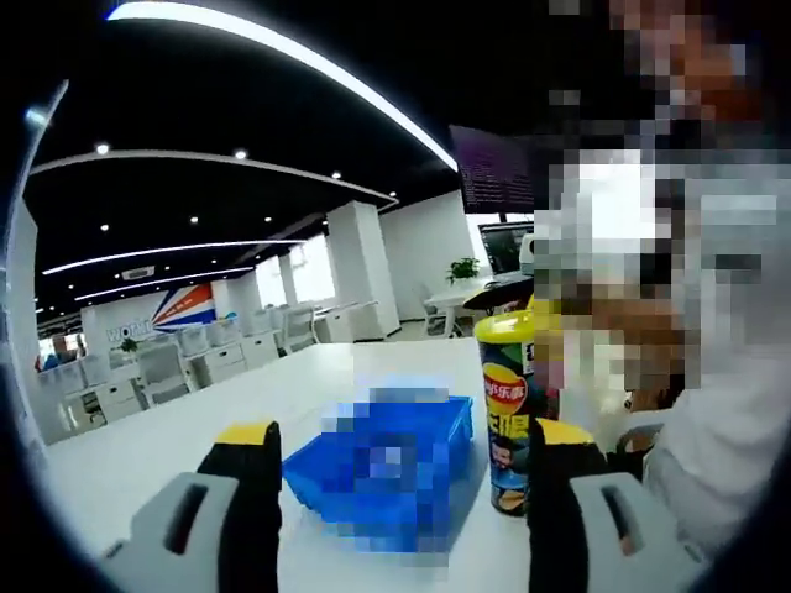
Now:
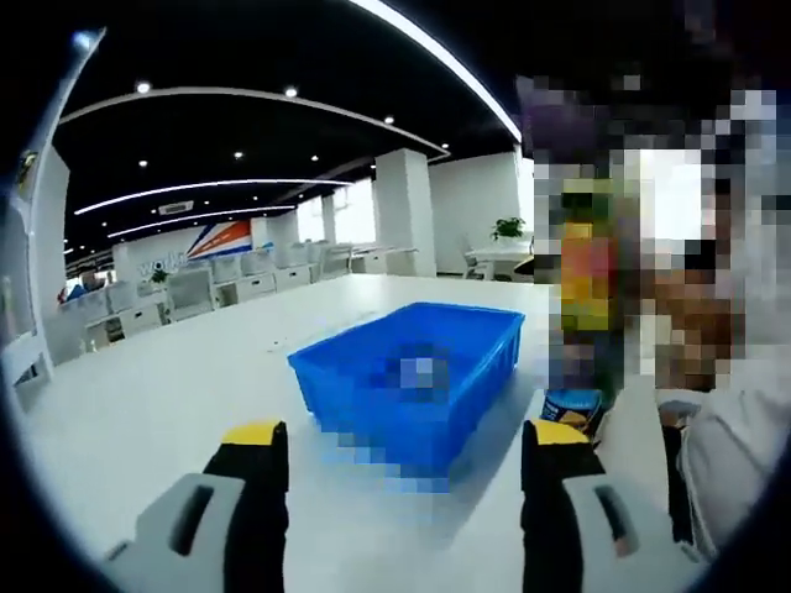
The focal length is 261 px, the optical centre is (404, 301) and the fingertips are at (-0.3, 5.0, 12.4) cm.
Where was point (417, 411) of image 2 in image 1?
[390, 499]
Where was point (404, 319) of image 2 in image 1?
[370, 413]
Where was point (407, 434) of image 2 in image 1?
[383, 520]
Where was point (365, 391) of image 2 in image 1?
[345, 487]
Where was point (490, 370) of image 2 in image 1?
[448, 451]
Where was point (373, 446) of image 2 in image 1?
[357, 536]
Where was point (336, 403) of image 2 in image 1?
[324, 502]
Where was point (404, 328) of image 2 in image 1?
[371, 421]
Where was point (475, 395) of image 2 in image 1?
[437, 479]
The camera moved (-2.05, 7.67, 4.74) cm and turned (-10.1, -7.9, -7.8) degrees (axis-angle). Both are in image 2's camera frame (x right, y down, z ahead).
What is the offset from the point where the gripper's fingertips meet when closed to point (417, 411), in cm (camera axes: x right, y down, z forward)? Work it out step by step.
Same point in image 1: (390, 499)
Lens distortion: too large to triangulate
Depth ≈ 14.7 cm
Right of the camera ≈ 0.8 cm
Down from the camera ≈ 6.6 cm
Offset = (right, down, depth) - fingertips = (0.8, 6.6, 14.7) - (-0.3, 5.0, 12.4) = (1.1, 1.6, 2.3) cm
Between the fingers? no
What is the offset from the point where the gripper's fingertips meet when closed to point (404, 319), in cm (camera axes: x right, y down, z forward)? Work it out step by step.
Same point in image 1: (370, 413)
Lens distortion: too large to triangulate
Depth ≈ 36.7 cm
Right of the camera = (x - centre x) · depth / focal length = (404 - 404) · 36.7 / 261 = 0.0 cm
Down from the camera = (y - centre y) · depth / focal length = (319 - 301) · 36.7 / 261 = 2.5 cm
Offset = (right, down, depth) - fingertips = (0.0, 2.5, 36.7) - (-0.3, 5.0, 12.4) = (0.3, -2.5, 24.3) cm
Between the fingers? no
